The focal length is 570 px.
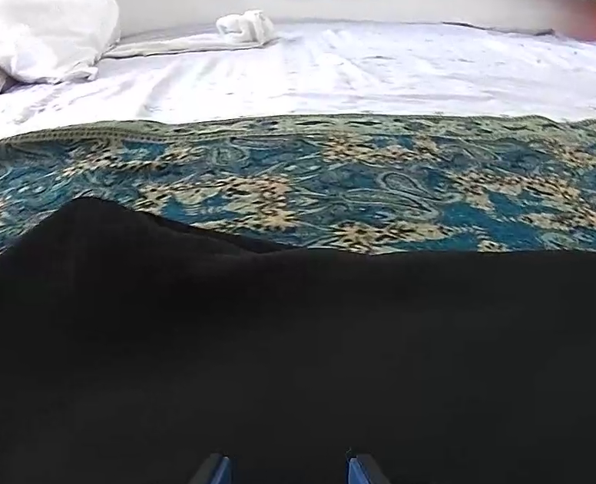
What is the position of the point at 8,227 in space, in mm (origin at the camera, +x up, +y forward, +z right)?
(17, 384, -211)

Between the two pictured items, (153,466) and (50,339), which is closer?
(153,466)

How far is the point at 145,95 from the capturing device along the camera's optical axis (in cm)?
76.5

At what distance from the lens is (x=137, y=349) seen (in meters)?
0.21

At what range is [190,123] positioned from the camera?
2.003 feet

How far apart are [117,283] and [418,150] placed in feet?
1.12

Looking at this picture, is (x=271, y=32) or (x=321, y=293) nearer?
(x=321, y=293)

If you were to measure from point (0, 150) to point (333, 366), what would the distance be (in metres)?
0.46

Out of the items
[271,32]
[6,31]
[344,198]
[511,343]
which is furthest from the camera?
[271,32]

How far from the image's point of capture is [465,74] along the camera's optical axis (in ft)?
2.91

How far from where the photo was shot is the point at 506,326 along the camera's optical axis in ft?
0.73

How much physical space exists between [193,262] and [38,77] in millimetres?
922

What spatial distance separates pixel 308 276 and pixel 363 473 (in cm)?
14.3

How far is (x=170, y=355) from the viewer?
0.694 ft

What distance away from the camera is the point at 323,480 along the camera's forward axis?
6.16 inches

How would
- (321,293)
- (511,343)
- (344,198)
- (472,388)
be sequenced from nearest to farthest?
(472,388) → (511,343) → (321,293) → (344,198)

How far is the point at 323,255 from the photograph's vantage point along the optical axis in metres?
0.26

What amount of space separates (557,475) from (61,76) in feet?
3.45

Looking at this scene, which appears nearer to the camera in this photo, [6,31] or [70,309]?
[70,309]

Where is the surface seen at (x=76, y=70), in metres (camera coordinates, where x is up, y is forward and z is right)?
(0.333, 0.991, -0.409)

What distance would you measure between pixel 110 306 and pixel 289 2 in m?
1.54

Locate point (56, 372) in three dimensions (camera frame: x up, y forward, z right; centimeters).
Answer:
(-4.7, 20.0, -9.1)

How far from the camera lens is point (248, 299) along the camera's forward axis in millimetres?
244
